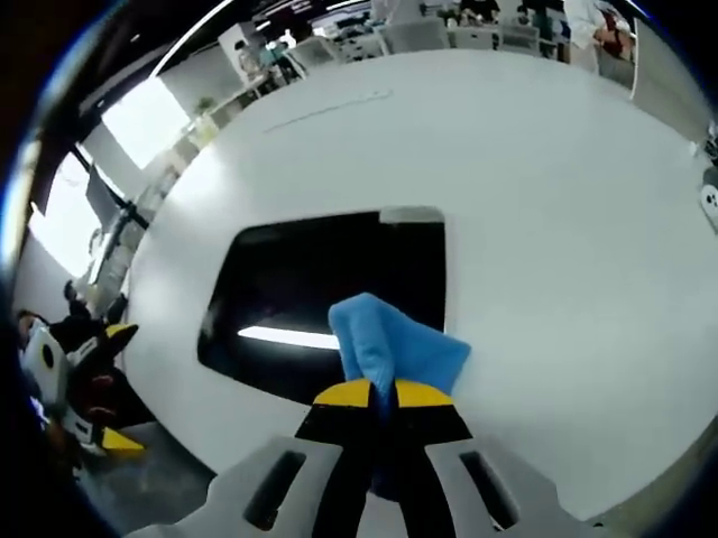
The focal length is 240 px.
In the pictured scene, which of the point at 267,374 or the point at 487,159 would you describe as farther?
the point at 487,159

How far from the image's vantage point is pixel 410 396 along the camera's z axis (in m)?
0.09

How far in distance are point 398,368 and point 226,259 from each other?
22.3 cm

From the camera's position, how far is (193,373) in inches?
7.00

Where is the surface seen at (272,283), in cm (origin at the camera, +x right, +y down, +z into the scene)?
(-8.7, 0.7, 19.3)

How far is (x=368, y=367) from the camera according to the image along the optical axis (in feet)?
0.37

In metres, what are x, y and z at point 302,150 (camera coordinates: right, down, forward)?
(-0.105, -0.185, 0.308)

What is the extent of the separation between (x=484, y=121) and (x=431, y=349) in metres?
0.29

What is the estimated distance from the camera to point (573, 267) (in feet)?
0.43

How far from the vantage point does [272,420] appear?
140 mm

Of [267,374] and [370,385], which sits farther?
[267,374]

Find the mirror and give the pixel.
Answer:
[325, 279]

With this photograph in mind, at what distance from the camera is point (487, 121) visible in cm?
23.8

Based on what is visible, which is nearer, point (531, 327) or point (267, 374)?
point (531, 327)

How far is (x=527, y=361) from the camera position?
11.7 cm

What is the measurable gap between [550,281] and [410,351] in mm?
112

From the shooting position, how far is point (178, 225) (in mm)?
350

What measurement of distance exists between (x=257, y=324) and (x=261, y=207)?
0.513 feet

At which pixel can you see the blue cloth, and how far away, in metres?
(395, 342), 0.122 metres
